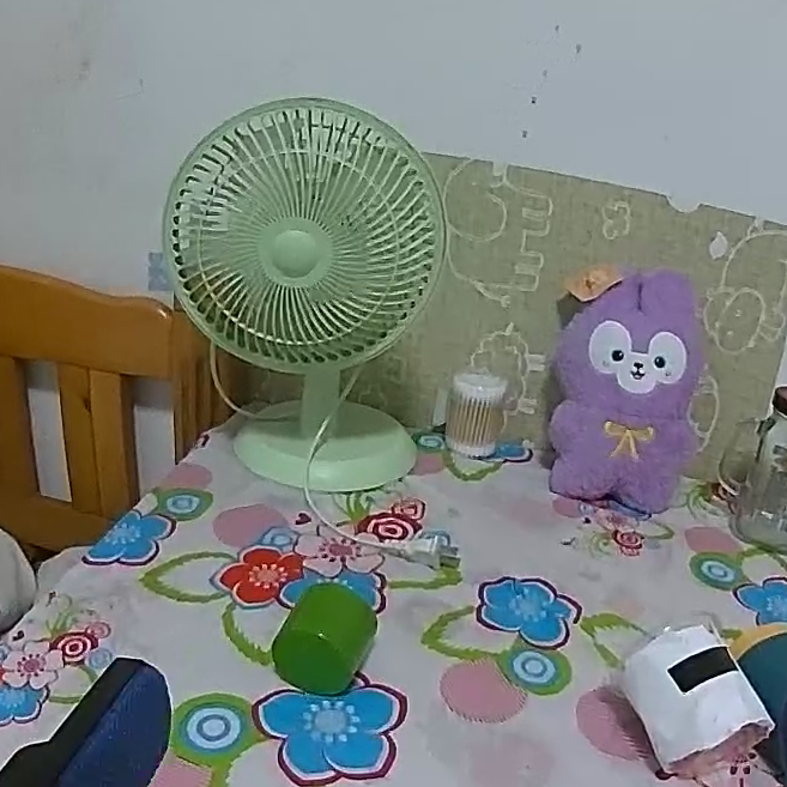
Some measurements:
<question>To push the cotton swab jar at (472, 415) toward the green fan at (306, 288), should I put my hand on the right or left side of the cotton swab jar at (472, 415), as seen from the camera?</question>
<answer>Right.</answer>
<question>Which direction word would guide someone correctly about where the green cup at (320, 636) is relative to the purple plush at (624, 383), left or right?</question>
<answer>Left.</answer>
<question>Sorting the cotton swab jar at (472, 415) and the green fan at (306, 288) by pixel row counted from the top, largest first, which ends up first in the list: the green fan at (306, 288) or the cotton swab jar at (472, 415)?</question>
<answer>The cotton swab jar.</answer>
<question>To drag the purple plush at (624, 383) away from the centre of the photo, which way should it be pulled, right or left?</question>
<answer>Right.</answer>
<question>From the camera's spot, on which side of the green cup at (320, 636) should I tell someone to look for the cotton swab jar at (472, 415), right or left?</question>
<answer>Right.</answer>
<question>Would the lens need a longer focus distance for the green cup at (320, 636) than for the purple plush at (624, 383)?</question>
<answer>No.</answer>
